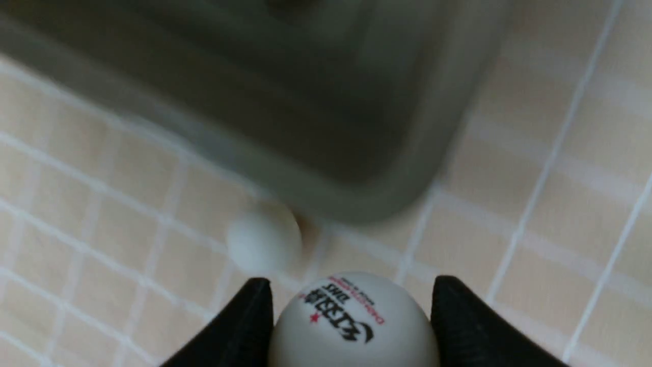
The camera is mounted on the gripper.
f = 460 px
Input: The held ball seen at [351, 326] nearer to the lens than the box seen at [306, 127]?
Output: Yes
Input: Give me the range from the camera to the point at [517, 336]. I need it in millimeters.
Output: Approx. 85 mm
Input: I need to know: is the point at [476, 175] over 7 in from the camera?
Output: Yes
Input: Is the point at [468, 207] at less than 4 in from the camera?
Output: No
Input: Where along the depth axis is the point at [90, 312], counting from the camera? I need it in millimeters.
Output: Approx. 308 mm
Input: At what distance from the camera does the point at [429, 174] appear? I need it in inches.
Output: Approx. 6.8 in
